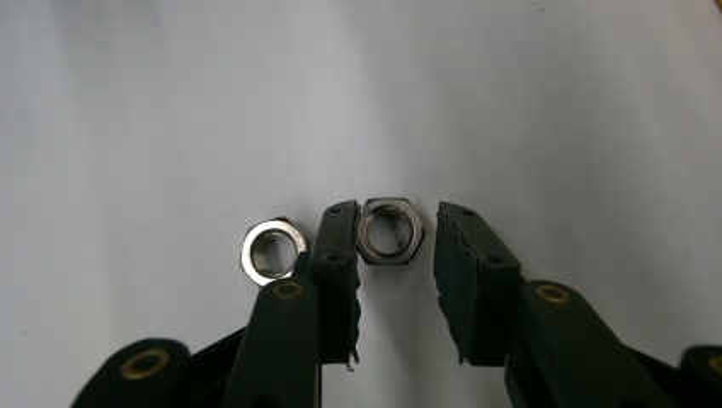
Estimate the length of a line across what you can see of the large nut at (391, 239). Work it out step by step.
Real size ≈ 2.1 cm
Opposite edges: (391, 198), (391, 264)
Size in pixels = 264 - 198 = 66 px
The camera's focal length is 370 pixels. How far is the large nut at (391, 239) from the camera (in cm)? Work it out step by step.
Distance from the camera = focal length × real size / size in pixels = 370 × 2.1 / 66 = 11.8 cm
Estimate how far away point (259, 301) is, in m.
0.065
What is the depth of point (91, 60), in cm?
14.5
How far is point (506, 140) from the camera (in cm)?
12.5
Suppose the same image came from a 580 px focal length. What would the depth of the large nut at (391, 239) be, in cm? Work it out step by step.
Distance from the camera = focal length × real size / size in pixels = 580 × 2.1 / 66 = 18.5 cm
